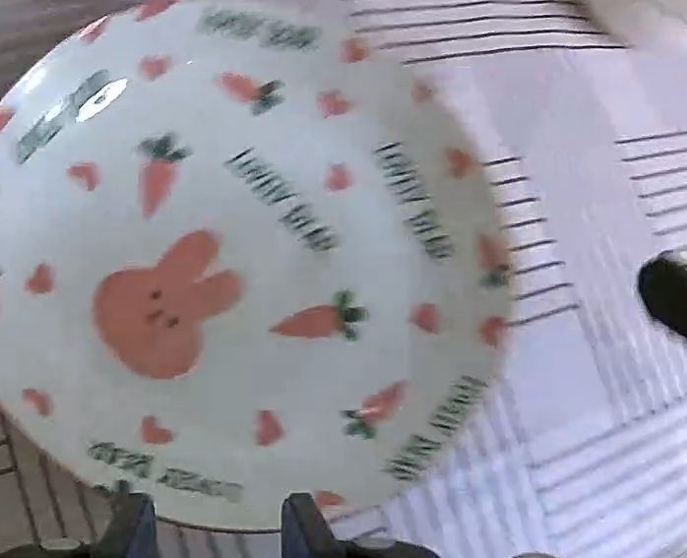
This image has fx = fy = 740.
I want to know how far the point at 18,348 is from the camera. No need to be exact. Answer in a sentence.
The camera sees the point at 18,348 at a depth of 0.23 m.
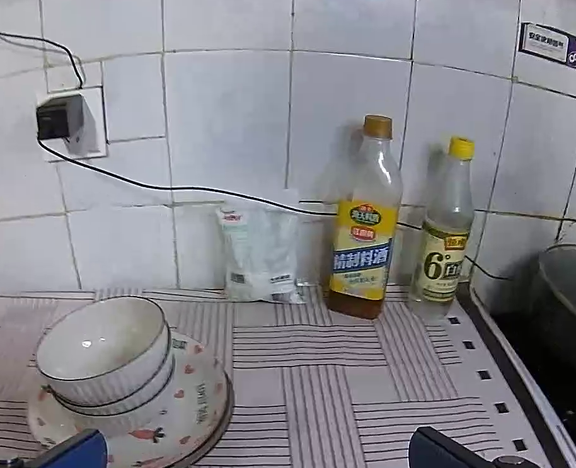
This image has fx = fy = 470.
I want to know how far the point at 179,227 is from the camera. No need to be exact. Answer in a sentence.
The camera sees the point at 179,227 at a depth of 0.63 m.
